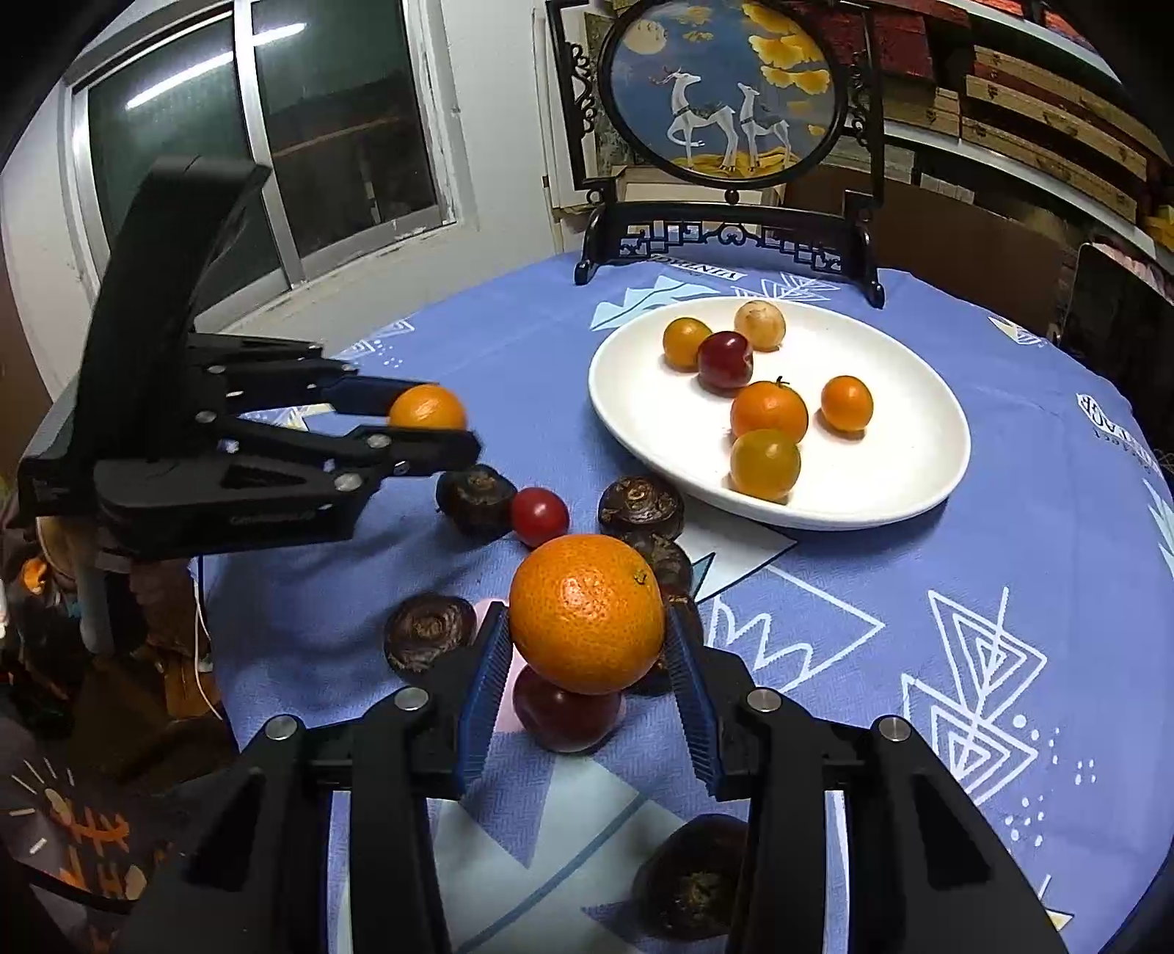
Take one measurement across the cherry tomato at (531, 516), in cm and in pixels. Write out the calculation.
Real size ≈ 2.7 cm
Edge pixels: (512, 526), (564, 502)
Size in the image = √((564 − 512)² + (526 − 502)²) = 57 px
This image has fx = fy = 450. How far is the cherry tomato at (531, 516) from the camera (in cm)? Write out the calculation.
Depth = focal length × real size ÷ size in the image = 450 × 2.7 ÷ 57 = 21.3 cm
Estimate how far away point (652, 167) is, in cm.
121.1
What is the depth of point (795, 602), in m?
0.19
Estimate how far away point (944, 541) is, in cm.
19.2
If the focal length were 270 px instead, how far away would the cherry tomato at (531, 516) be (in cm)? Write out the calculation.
Depth = focal length × real size ÷ size in the image = 270 × 2.7 ÷ 57 = 12.8 cm
